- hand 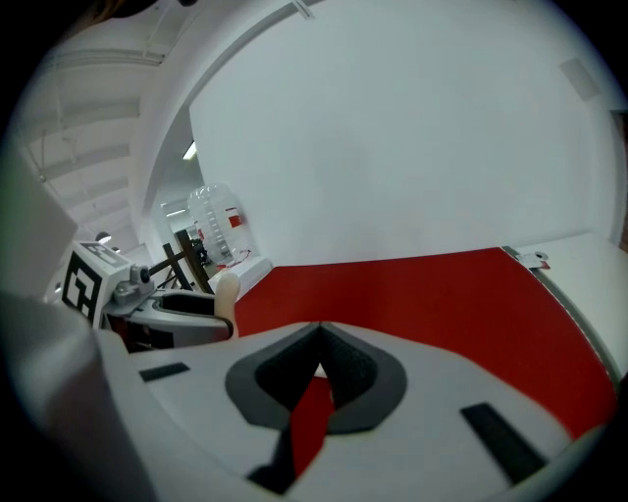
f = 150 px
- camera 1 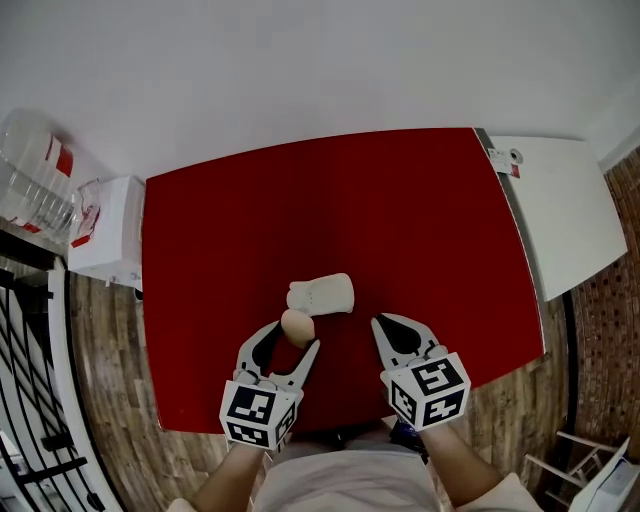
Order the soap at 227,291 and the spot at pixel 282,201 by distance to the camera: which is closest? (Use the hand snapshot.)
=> soap at 227,291
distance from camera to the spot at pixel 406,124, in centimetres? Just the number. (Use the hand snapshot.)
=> 37.3
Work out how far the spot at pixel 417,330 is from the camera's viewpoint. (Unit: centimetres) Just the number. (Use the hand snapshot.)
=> 28.3
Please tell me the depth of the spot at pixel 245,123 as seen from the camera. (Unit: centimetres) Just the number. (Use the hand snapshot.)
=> 57.5
